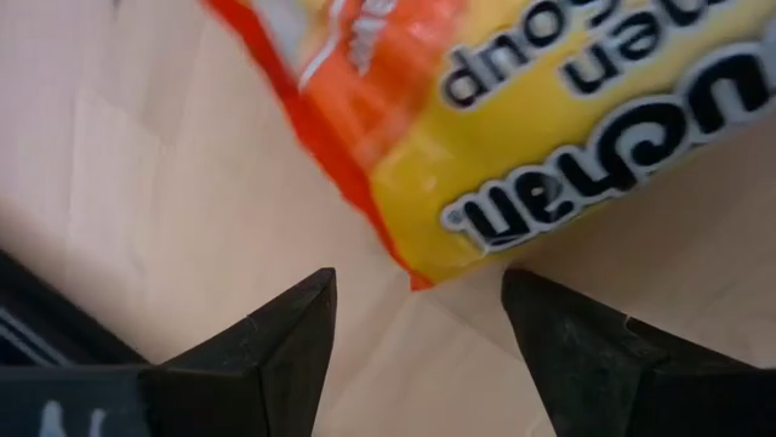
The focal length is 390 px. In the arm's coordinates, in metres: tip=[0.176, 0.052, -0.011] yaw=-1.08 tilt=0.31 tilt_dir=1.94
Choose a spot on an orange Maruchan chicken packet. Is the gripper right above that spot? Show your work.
Orange Maruchan chicken packet: pixel (489, 113)
Going straight down, the gripper lands at: (428, 289)
Gap right in the picture ≈ 0.016 m
Gap up in the picture ≈ 0.049 m
Picture right, in the arm's axes = (cos(yaw), sin(yaw)) = (cos(-1.08), sin(-1.08)) = (0.471, -0.882)
Picture up, in the arm's axes = (-sin(yaw), cos(yaw)) = (0.882, 0.471)
Move = gap right × picture right + gap up × picture up = 0.016 × (0.471, -0.882) + 0.049 × (0.882, 0.471) = (0.051, 0.009) m
Target = tip + move = (0.176, 0.052) + (0.051, 0.009) = (0.227, 0.061) m
Distance to move = √(0.051² + 0.009²) = 0.052 m
Lined up (within 0.02 m)? 0.052 ≥ 0.02, so no
